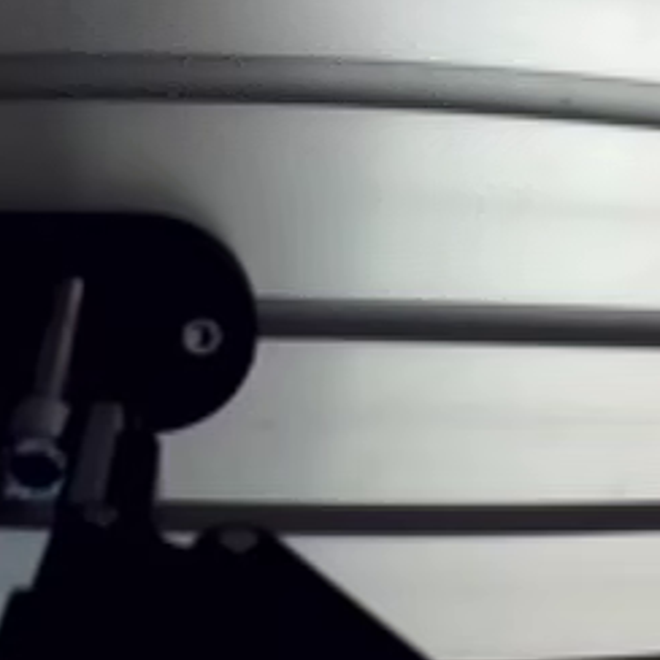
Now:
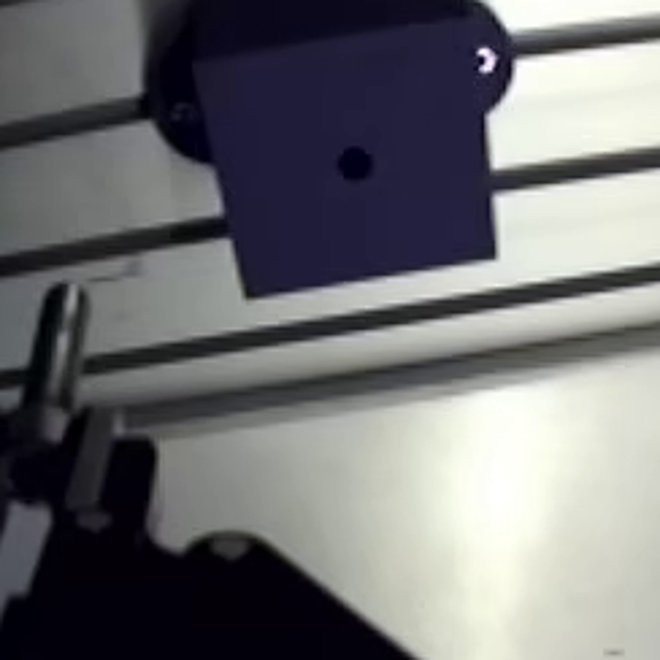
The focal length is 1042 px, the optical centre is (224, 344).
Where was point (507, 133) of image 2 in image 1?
out of view
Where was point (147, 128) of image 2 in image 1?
out of view
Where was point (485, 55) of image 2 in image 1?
out of view
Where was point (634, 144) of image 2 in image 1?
out of view
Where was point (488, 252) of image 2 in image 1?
out of view
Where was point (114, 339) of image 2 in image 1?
out of view
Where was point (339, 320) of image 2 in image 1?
out of view
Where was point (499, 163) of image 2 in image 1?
out of view
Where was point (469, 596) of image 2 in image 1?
out of view
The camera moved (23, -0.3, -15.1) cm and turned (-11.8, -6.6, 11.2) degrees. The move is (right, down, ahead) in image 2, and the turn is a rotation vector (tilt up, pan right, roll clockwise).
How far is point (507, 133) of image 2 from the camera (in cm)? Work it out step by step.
Same point in image 1: out of view, so can't triangulate
Depth by eye ≈ 34.3 cm
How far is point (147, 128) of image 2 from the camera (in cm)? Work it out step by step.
Same point in image 1: out of view, so can't triangulate
Depth by eye ≈ 34.5 cm
